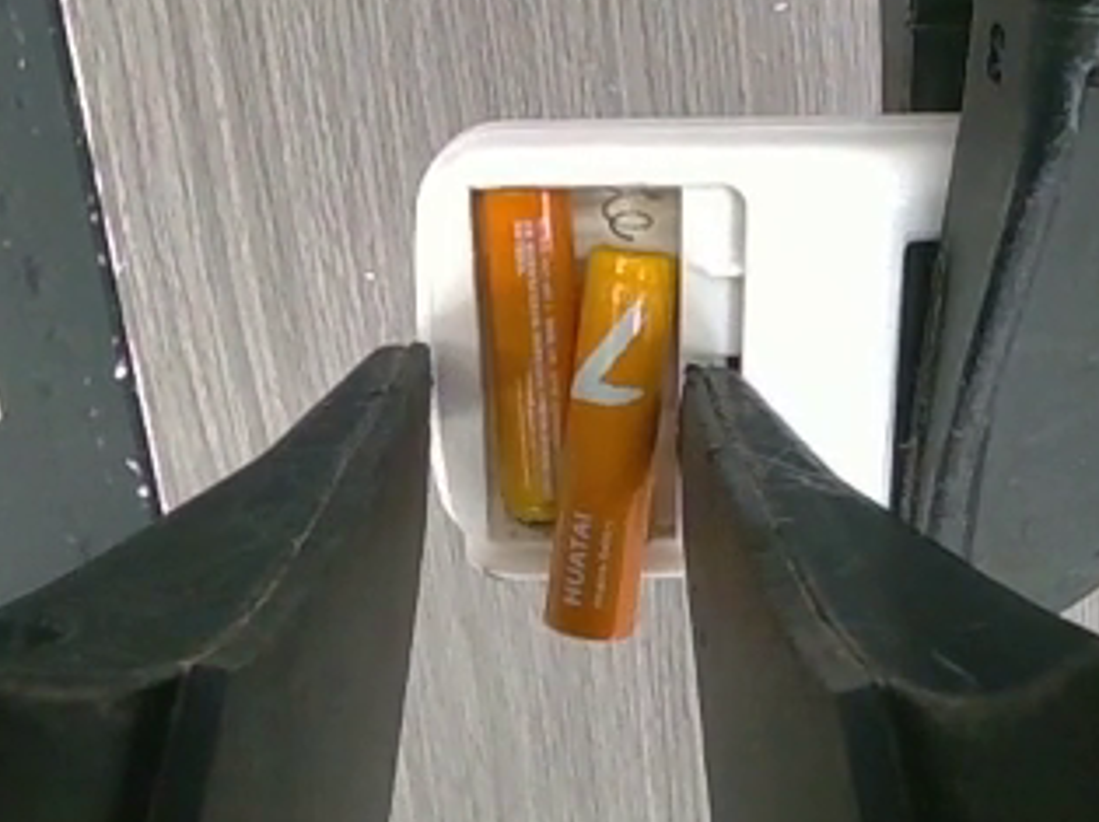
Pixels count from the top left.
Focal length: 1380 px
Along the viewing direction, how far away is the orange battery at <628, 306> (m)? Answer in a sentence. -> The estimated depth of the orange battery at <628, 306> from the camera is 0.14 m.
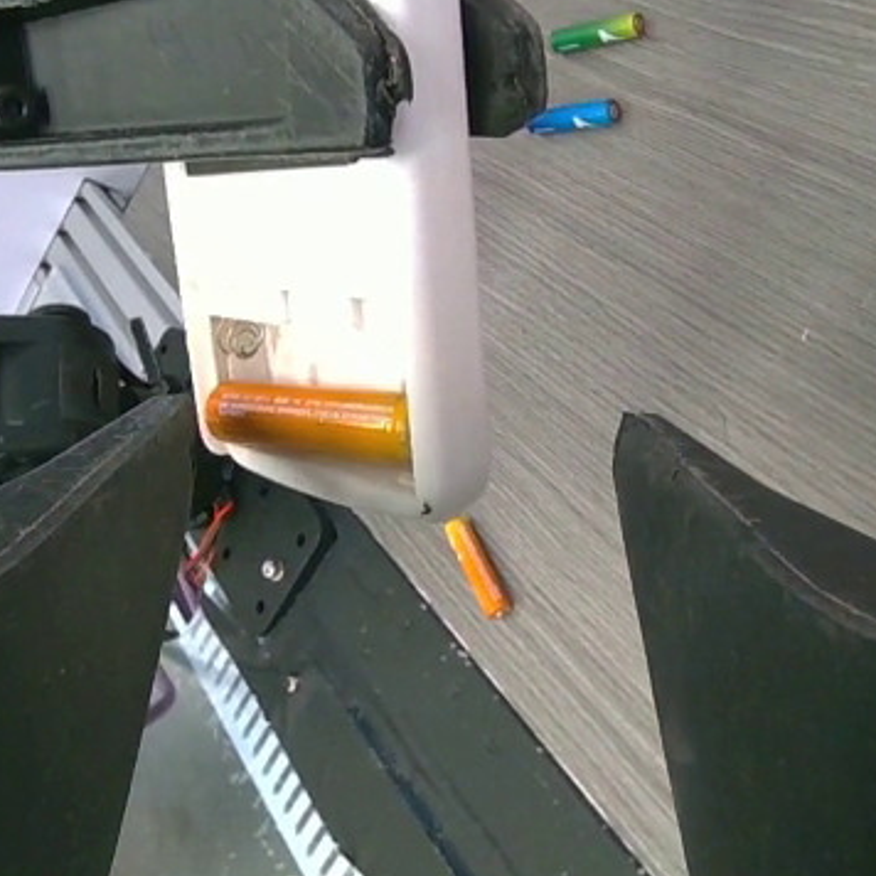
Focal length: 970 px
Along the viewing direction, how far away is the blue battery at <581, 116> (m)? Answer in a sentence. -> The estimated depth of the blue battery at <581, 116> from the camera is 0.40 m.
